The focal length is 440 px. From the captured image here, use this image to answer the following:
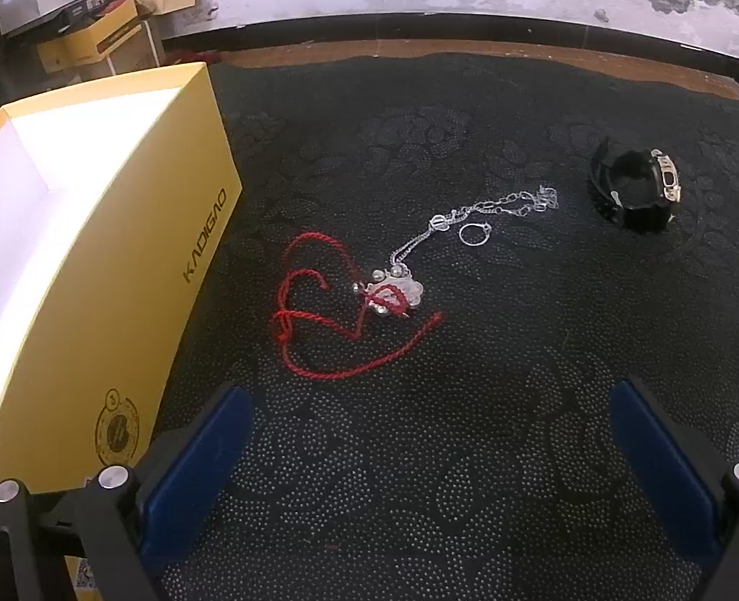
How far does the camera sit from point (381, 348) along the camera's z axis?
24.1cm

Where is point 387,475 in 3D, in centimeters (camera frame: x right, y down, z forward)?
(0.7, 8.5, 20.2)

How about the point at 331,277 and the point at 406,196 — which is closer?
the point at 331,277

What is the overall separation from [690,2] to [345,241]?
1.819 m

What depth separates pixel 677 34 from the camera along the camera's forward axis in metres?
1.182

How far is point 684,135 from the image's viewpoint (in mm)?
332

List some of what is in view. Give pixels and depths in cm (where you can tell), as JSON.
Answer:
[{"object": "black patterned cloth", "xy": [426, 510], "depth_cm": 19.0}, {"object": "silver chain", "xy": [483, 213]}, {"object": "silver pendant", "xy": [398, 287], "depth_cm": 25.2}, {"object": "black watch", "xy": [637, 191], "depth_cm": 27.1}, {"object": "open yellow box", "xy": [67, 252], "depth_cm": 14.9}]

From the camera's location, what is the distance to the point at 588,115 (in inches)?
13.78

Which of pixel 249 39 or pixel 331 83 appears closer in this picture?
pixel 331 83

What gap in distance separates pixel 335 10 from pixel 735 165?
4.812 feet

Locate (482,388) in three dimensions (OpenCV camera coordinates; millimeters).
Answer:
(58, 47, 222)

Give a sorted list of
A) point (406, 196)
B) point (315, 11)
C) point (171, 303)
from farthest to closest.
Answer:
point (315, 11) > point (406, 196) > point (171, 303)

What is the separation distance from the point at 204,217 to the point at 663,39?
183.3cm

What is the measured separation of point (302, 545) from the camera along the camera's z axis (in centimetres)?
18.5

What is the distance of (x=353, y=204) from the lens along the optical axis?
30.2cm

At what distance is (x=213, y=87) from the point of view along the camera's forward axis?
1.395 ft

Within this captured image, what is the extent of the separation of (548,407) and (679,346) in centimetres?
9.8

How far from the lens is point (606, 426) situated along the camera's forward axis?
201 mm
